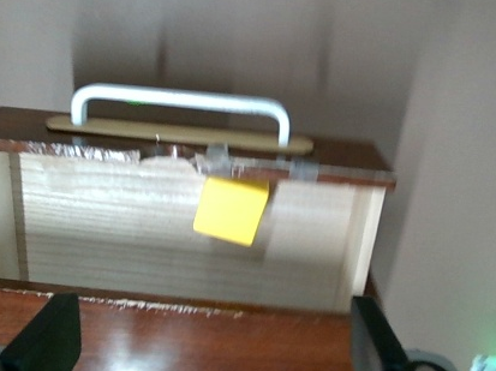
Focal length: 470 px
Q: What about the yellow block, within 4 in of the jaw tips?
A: No.
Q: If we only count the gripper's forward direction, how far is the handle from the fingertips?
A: Approx. 7.6 in.
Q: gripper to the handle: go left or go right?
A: Left.
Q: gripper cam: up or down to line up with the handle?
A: Up.
